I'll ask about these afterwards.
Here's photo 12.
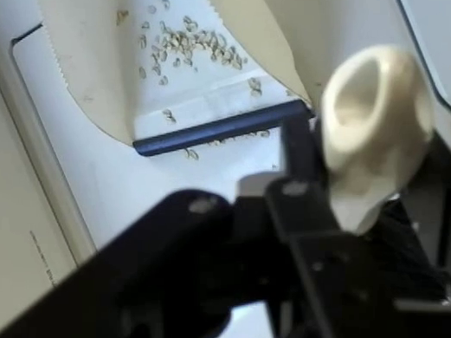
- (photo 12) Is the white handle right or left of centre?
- Right.
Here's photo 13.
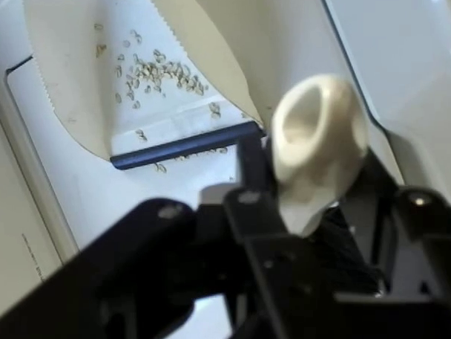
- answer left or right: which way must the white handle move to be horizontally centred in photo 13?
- Left.
